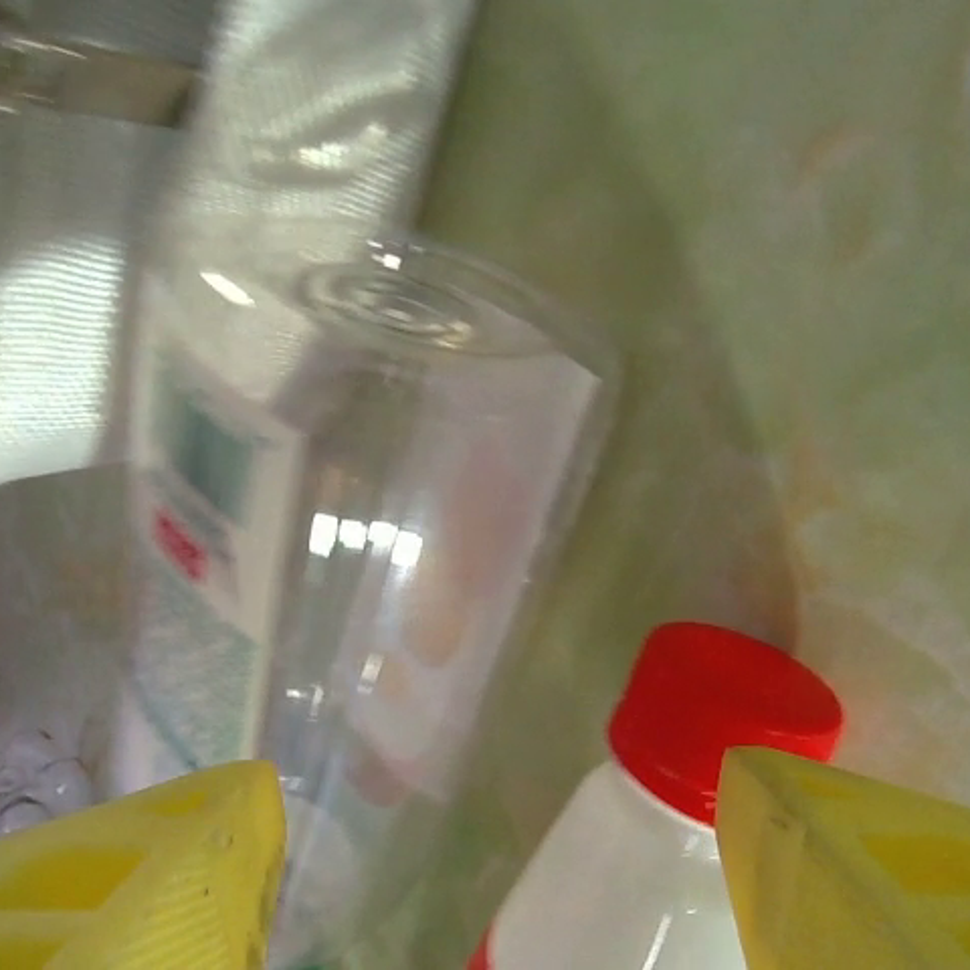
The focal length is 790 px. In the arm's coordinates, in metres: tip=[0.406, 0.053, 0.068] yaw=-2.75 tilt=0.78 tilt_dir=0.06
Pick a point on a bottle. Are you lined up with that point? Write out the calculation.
Bottle: at (621, 890)
Spot straight below the gripper: (622, 714)
Offset right in the image ≈ 0.003 m
Offset up in the image ≈ -0.025 m
Image right, in the arm's axes = (cos(yaw), sin(yaw)) = (cos(-2.75), sin(-2.75)) = (-0.924, -0.382)
Image up, in the arm's axes = (-sin(yaw), cos(yaw)) = (0.382, -0.924)
Move = offset right × image right + offset up × image up = 0.003 × (-0.924, -0.382) + (-0.025) × (0.382, -0.924) = (-0.012, 0.022) m
Goal = tip + move = (0.406, 0.053) + (-0.012, 0.022) = (0.394, 0.075) m
Length of the move = √((-0.012)² + 0.022²) = 0.025 m
Lined up (within 0.02 m)? 0.025 ≥ 0.02, so no
